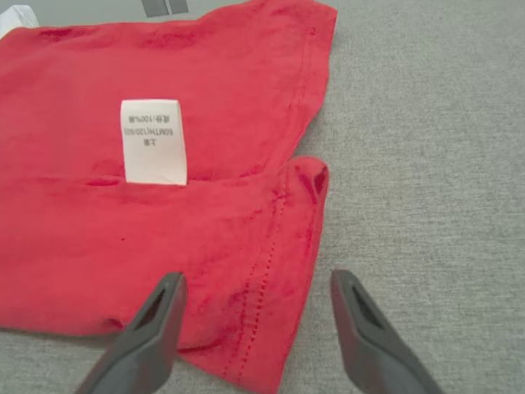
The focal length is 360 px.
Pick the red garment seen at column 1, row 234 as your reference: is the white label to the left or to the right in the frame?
Right.

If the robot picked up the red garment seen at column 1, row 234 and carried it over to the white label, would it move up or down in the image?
Up.

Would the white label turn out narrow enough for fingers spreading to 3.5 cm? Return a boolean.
True

